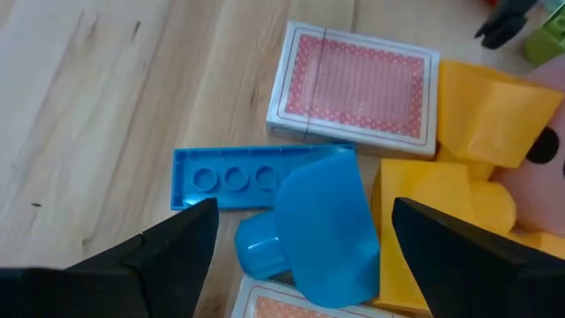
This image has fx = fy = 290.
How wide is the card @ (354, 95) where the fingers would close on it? 9.0 centimetres
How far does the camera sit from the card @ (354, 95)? 15.7 centimetres
